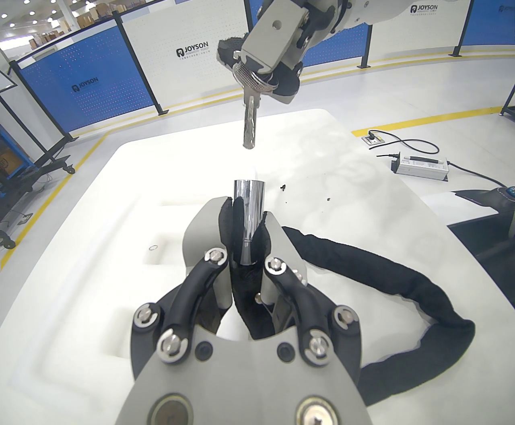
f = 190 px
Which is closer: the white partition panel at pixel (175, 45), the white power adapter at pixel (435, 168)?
the white power adapter
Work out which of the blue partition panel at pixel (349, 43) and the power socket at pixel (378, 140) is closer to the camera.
the power socket
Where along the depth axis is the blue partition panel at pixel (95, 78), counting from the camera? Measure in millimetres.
2367 millimeters
